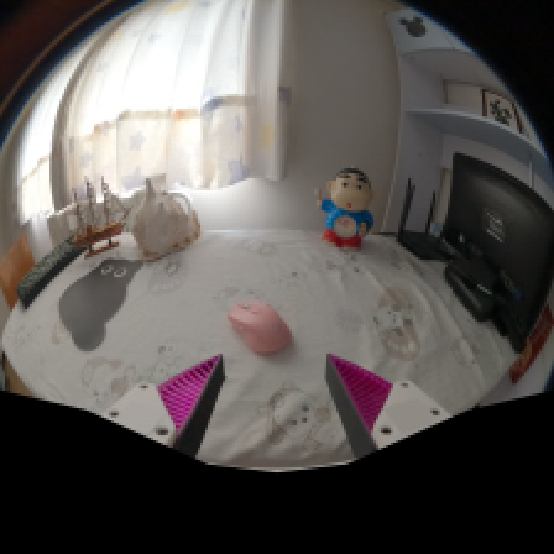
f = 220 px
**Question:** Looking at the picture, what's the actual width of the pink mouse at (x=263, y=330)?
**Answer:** 5.7 centimeters

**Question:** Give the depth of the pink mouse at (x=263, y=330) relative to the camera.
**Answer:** 29.1 centimeters

